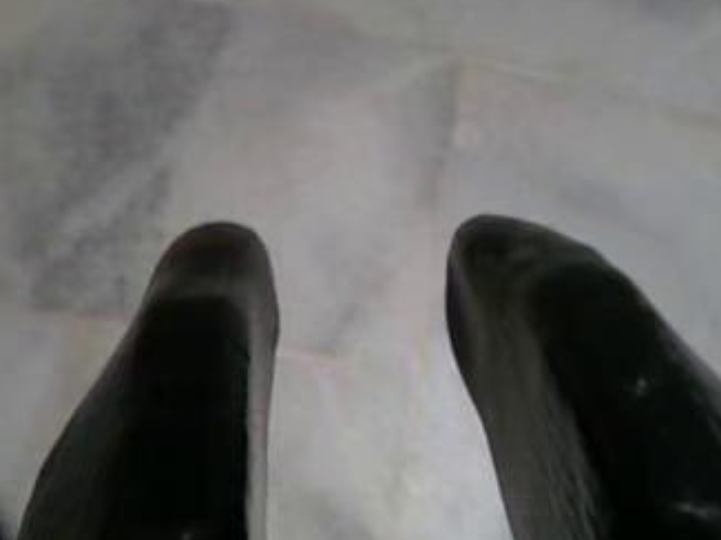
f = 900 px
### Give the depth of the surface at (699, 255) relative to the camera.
Close to 0.711 m.

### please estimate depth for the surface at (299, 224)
It's roughly 0.665 m from the lens.

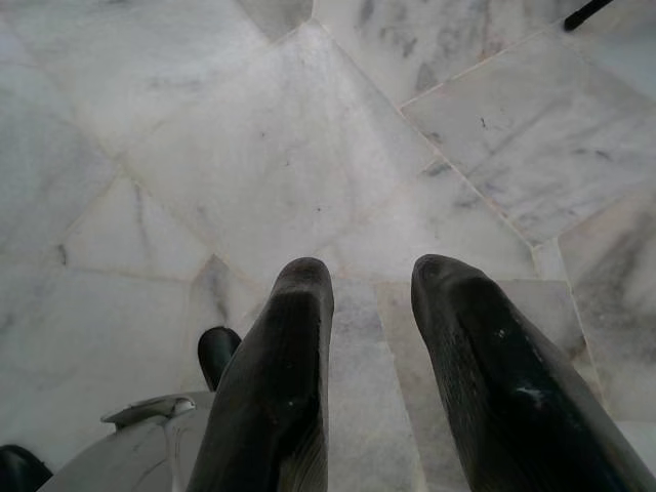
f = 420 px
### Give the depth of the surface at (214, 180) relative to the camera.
Close to 0.671 m.

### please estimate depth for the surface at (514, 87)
It's roughly 0.736 m from the lens.

